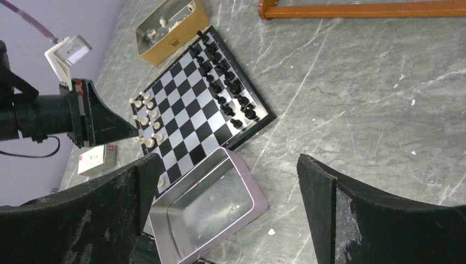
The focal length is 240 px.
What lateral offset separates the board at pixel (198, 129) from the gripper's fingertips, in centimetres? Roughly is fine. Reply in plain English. From here, 7 centimetres to the left.
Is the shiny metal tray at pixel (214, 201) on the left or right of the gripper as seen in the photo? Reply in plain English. Confirmed: left.
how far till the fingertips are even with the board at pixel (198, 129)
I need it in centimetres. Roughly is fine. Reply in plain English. Roughly 22 centimetres ahead of the tips.
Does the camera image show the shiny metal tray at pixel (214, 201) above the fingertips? No.
